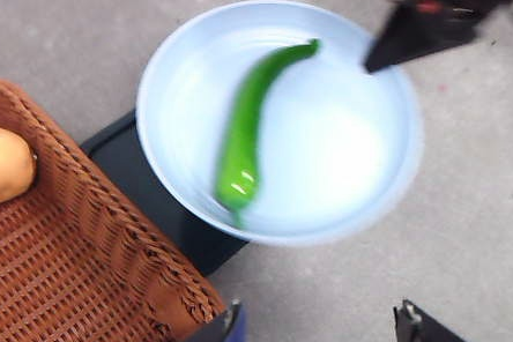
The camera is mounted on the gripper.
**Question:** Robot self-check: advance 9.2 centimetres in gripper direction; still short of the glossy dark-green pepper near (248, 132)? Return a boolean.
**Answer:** true

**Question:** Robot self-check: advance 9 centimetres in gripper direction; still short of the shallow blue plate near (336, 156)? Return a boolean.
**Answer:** true

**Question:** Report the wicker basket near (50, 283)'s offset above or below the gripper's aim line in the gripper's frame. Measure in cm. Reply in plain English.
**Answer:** The TCP, moving up or down in the end effector's frame to center on the wicker basket near (50, 283), needs to go 12 centimetres down.

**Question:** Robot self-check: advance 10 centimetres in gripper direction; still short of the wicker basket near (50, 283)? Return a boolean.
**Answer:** true

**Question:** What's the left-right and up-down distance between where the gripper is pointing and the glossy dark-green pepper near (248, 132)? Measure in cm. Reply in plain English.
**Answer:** The gripper is lined up with the glossy dark-green pepper near (248, 132) once it moves 5 centimetres to the left and 0 centimetres up.

